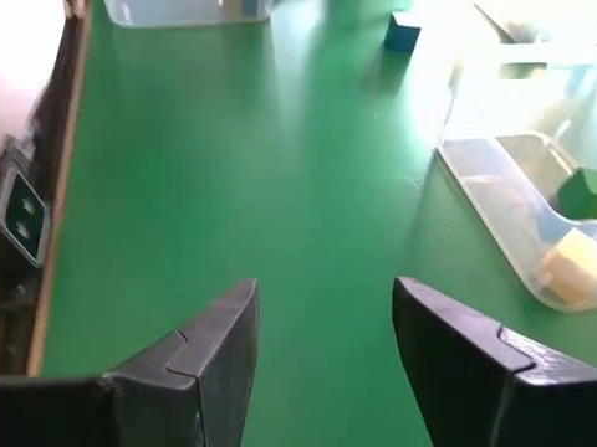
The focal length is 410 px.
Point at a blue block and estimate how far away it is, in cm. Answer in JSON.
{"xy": [402, 29], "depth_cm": 43.7}
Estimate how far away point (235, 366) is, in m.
0.078
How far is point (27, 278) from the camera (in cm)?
23.2
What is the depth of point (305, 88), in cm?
39.0
